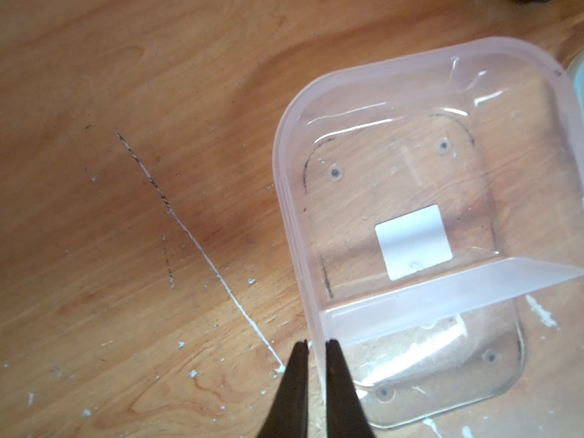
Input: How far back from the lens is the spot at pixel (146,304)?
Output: approximately 0.161 m
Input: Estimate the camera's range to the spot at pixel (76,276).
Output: approximately 0.162 m
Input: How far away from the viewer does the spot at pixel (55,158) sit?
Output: approximately 0.162 m
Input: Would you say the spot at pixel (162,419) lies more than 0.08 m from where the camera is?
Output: yep
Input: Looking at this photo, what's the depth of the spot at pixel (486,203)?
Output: approximately 0.155 m
